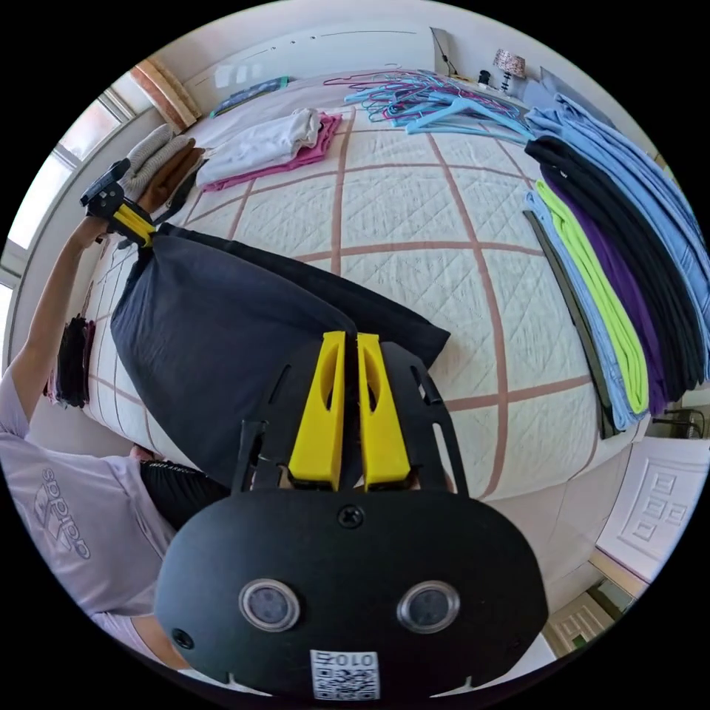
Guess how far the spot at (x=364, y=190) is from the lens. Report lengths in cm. 24.4 centimetres
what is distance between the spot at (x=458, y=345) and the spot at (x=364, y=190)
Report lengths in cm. 25.8 centimetres
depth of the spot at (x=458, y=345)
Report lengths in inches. 7.9 inches
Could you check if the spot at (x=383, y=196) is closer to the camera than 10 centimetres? No
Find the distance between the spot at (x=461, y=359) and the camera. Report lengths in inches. 7.8 inches
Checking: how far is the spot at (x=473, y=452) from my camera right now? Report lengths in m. 0.186 metres
